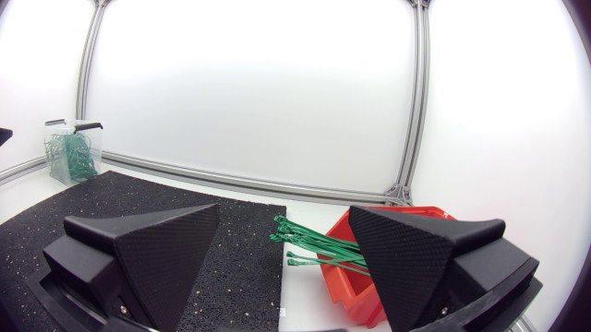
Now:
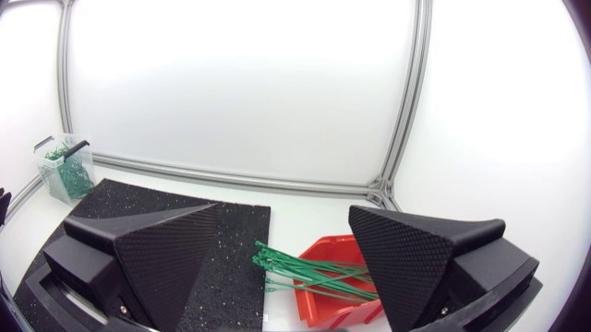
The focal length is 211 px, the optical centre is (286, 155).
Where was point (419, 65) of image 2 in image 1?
[423, 71]
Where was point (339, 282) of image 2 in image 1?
hidden
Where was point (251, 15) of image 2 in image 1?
[273, 26]
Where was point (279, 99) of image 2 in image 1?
[296, 102]
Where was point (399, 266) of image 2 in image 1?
on the gripper
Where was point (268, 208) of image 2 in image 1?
[283, 207]
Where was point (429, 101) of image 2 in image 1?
[436, 99]
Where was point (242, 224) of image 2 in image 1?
[255, 218]
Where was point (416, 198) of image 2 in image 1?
[435, 194]
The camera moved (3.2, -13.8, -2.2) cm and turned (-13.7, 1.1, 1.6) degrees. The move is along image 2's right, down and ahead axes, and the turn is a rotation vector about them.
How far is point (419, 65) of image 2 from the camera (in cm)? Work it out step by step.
Same point in image 1: (423, 71)
Lens distortion: too large to triangulate
Depth ≈ 46.9 cm
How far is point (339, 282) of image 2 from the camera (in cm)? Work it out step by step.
Same point in image 1: hidden, so can't triangulate
Depth ≈ 31.3 cm
